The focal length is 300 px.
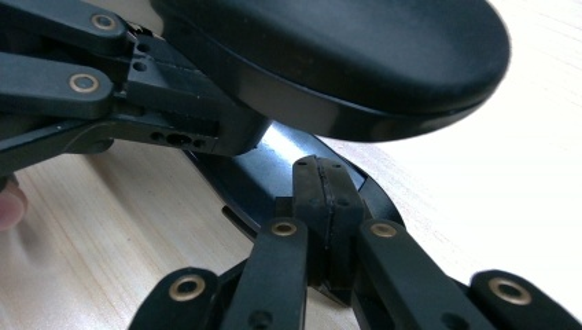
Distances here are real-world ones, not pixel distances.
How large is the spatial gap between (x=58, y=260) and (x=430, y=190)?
0.16m

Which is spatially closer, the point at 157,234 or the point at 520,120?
the point at 157,234

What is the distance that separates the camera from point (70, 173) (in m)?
0.14

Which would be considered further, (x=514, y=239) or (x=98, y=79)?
(x=514, y=239)

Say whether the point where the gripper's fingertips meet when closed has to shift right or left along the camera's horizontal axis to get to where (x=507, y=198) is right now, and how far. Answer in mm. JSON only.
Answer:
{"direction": "right", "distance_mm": 85}

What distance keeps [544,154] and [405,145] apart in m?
0.07

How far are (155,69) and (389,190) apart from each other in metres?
0.10

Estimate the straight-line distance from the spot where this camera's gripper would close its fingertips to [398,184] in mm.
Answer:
44

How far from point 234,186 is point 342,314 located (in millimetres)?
63

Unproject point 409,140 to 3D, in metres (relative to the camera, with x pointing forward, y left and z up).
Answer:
(0.144, -0.058, 0.012)

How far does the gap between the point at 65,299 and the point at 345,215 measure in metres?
0.11

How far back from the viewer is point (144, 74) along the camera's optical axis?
0.260 ft

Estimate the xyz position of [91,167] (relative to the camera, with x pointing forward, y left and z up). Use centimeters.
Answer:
(13.7, 9.2, -0.1)

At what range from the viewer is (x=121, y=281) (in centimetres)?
11.3

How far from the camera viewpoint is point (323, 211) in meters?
0.08

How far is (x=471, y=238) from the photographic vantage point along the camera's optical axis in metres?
0.12

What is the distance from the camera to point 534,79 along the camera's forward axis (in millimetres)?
165

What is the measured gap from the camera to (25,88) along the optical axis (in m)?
0.06

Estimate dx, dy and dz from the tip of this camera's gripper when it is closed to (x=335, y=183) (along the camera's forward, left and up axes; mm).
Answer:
(-24, -4, 3)

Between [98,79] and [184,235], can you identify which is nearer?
[98,79]

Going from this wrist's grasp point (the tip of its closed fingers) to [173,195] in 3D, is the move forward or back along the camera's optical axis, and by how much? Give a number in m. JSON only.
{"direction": "forward", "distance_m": 0.018}

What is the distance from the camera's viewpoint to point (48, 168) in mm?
137

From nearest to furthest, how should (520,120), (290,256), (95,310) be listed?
(290,256), (95,310), (520,120)

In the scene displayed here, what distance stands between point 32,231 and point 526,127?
0.23m

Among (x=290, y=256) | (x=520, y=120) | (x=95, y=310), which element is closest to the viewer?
(x=290, y=256)

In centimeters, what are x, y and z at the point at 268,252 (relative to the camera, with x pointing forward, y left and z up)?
(6.3, 0.5, -1.8)

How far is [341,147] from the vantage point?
0.465 feet
